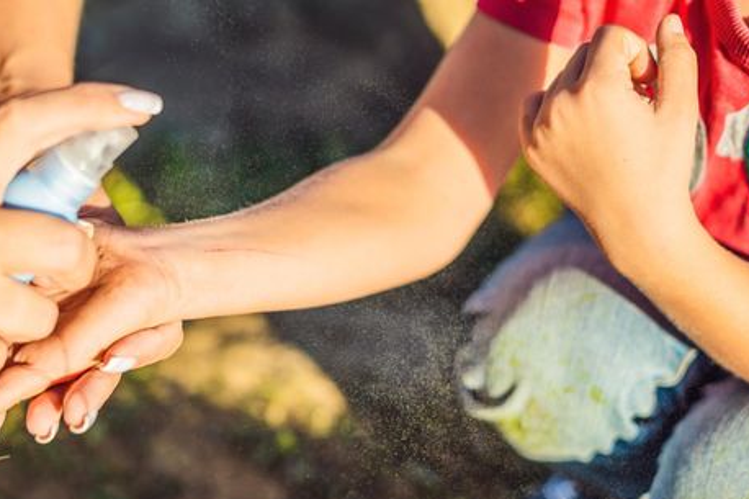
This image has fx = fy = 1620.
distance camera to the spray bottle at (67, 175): 0.755 m
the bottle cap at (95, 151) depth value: 0.751 m
